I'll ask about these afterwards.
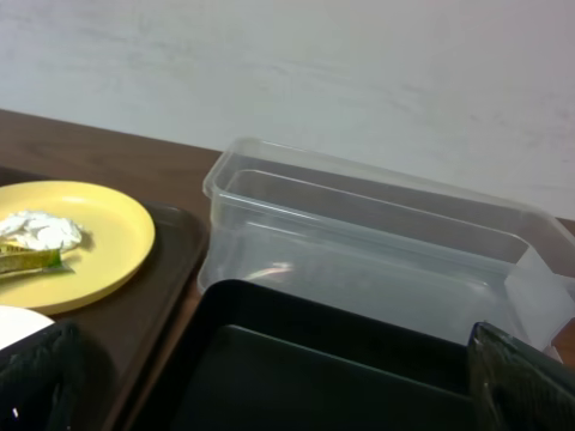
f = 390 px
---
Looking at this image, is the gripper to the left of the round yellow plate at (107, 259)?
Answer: Nope
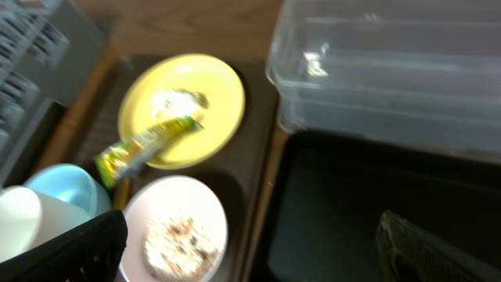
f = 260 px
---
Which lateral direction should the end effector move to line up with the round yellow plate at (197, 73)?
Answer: Left
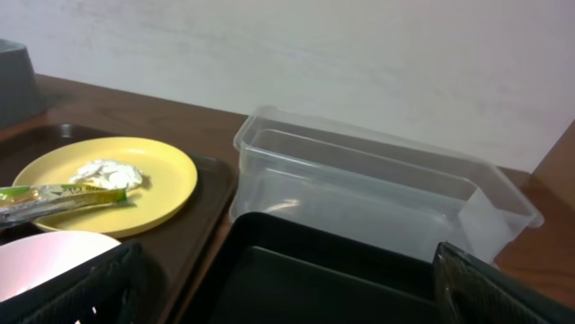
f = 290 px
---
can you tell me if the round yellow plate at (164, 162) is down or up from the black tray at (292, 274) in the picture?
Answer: Up
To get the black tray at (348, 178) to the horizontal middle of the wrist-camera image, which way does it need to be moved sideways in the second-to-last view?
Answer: Left
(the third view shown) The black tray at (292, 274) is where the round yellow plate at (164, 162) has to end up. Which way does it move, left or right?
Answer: Right
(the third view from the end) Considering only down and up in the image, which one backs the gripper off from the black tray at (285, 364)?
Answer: Up
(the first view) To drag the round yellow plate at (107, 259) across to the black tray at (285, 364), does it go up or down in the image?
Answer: Down
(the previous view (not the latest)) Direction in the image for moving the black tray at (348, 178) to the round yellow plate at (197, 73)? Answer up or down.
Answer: Up
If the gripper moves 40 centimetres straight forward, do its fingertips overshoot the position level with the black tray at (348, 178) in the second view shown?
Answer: Yep
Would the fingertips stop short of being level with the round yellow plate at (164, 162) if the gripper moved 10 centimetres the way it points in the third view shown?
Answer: Yep
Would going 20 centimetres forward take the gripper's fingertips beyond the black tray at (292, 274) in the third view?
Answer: Yep
